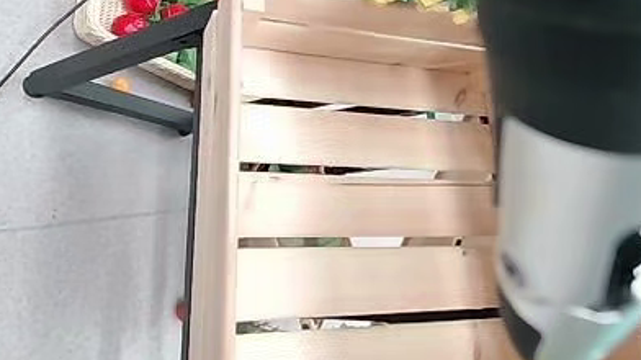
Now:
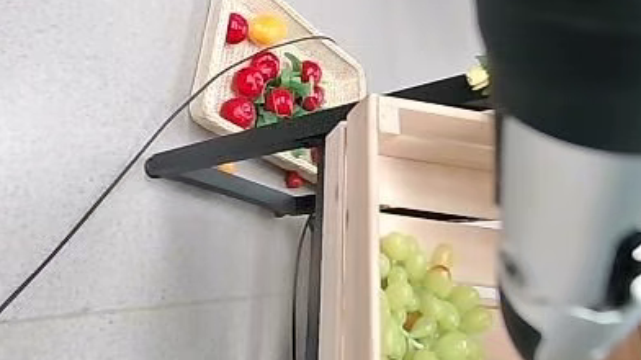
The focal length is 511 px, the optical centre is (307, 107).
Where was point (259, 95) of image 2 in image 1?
[153, 12]
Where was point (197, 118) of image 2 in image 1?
[81, 34]
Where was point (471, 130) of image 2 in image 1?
[340, 9]
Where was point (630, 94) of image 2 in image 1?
on the gripper
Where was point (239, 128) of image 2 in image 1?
hidden
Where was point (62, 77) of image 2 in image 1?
out of view
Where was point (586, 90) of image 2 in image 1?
on the gripper
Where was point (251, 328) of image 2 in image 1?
[155, 244]
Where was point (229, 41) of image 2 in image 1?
out of view
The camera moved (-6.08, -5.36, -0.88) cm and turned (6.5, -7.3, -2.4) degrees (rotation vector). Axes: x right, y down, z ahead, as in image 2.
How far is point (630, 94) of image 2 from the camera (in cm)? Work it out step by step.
In image 1: it moves with the camera, so can't triangulate
Estimated depth ≈ 6.2 cm
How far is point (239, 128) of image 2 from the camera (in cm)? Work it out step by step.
In image 1: hidden, so can't triangulate
Estimated depth ≈ 92.8 cm
